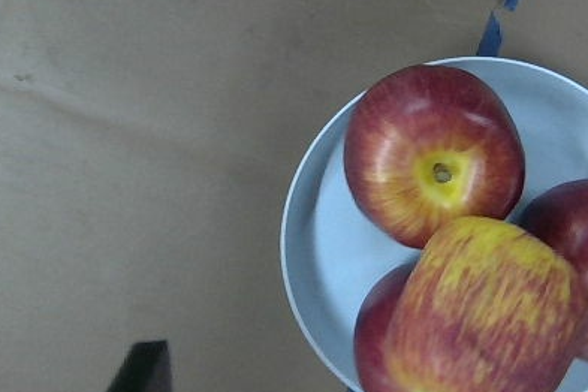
[request] Is the fingertip distance to the apple seen at x=433, y=144 shorter than 2.4 in? Reply YES or NO.
[reply] NO
